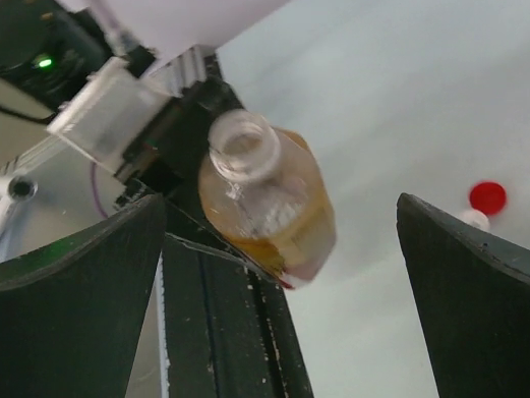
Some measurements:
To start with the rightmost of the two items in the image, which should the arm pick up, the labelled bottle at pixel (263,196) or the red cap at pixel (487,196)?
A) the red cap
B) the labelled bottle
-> A
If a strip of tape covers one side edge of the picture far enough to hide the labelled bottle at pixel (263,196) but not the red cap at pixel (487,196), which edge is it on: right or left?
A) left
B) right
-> A
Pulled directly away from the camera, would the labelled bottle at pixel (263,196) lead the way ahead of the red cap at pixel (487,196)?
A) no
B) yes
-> A
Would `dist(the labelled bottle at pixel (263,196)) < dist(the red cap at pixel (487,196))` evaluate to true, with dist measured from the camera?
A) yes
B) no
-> A
